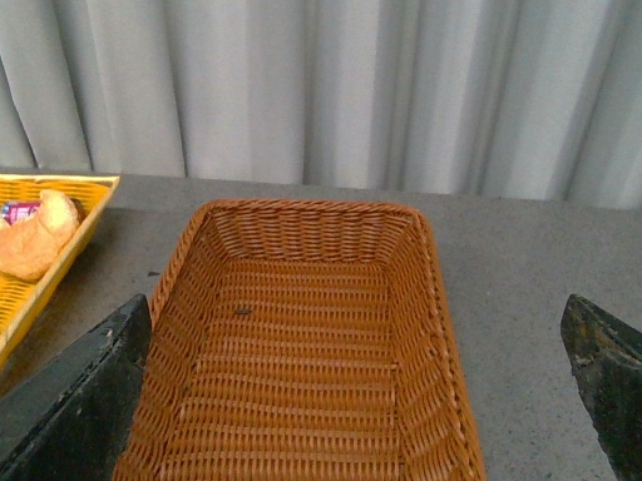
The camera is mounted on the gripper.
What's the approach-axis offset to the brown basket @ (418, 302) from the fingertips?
Approximately 25.2 centimetres.

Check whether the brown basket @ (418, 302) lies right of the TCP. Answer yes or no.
Yes.

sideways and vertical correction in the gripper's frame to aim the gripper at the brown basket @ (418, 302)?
8.8 centimetres right, then 22.7 centimetres down.

